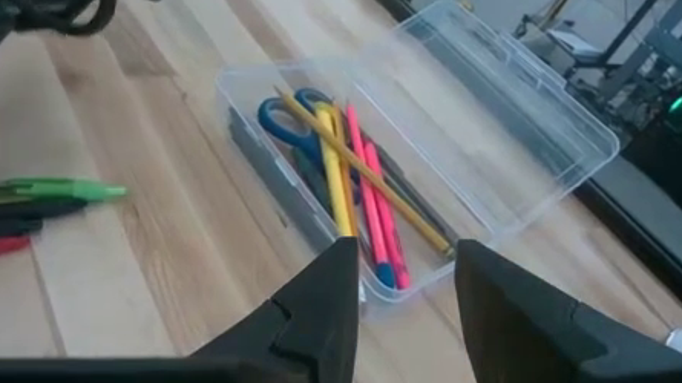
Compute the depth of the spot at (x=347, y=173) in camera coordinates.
0.363 meters
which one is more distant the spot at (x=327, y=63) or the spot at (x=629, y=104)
The spot at (x=629, y=104)
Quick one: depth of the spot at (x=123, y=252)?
0.278 meters
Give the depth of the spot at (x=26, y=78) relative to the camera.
0.338 meters
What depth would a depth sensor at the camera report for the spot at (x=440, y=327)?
0.317 meters
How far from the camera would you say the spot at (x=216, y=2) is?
0.497 meters
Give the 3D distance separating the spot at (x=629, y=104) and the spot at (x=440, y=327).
2.858 meters
